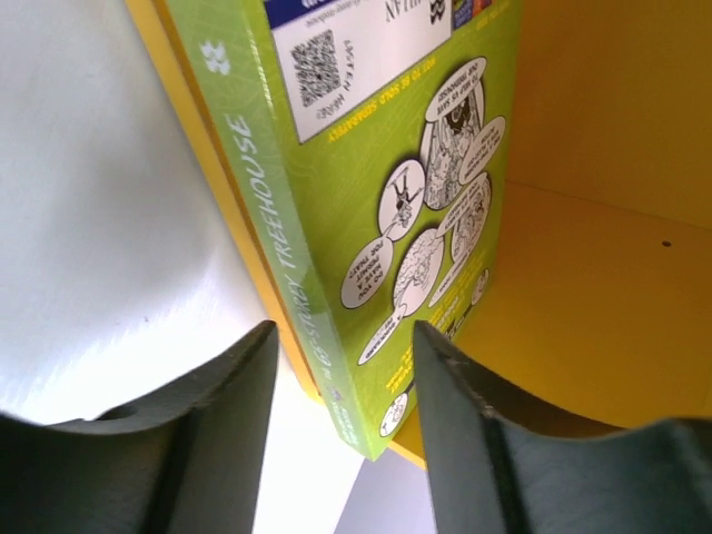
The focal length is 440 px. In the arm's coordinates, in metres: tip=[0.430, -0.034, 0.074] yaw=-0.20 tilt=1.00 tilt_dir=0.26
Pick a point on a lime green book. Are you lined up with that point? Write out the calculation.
Lime green book: pixel (359, 114)
Spot straight below the gripper: (345, 329)
Offset right in the picture ≈ -0.003 m
Offset up in the picture ≈ 0.072 m
Picture right, in the arm's axes = (cos(yaw), sin(yaw)) = (cos(-0.20), sin(-0.20)) = (0.980, -0.199)
Picture up, in the arm's axes = (-sin(yaw), cos(yaw)) = (0.199, 0.980)
Move = offset right · picture right + offset up · picture up = -0.003 · (0.980, -0.199) + 0.072 · (0.199, 0.980) = (0.011, 0.071) m
New position = tip + move = (0.430, -0.034) + (0.011, 0.071) = (0.441, 0.037) m
Length of the move = √(0.011² + 0.071²) = 0.072 m
Lined up (within 0.02 m)? 0.072 ≥ 0.02, so no
